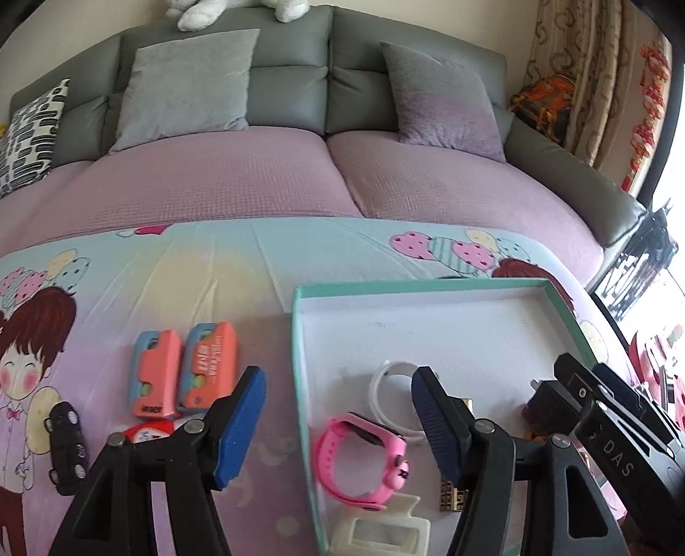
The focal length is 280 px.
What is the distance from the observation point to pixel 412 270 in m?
0.292

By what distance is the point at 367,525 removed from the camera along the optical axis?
0.118 m

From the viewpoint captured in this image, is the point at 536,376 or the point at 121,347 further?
the point at 536,376

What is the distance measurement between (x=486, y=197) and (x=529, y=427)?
46.2 centimetres

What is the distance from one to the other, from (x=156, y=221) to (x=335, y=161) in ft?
1.465

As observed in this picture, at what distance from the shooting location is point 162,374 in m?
0.158

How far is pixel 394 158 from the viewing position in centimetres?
57.8

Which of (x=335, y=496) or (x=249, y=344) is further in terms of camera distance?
(x=249, y=344)

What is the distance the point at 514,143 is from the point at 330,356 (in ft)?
3.780

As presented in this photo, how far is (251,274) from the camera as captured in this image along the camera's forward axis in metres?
0.259

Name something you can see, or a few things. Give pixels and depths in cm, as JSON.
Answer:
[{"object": "desk", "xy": [228, 268], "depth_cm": 26.1}, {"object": "shallow teal-rimmed tray", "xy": [297, 351], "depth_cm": 17.6}]

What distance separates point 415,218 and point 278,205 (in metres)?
0.214

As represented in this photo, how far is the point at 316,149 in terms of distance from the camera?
60.9 centimetres

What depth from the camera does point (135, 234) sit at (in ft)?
0.952

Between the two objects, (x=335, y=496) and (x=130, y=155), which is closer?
(x=335, y=496)

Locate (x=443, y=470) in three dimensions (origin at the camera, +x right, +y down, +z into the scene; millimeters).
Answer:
(32, 58, 68)

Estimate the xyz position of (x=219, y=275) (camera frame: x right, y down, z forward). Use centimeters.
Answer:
(-11.8, -0.4, 25.3)

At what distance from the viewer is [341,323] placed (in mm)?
228
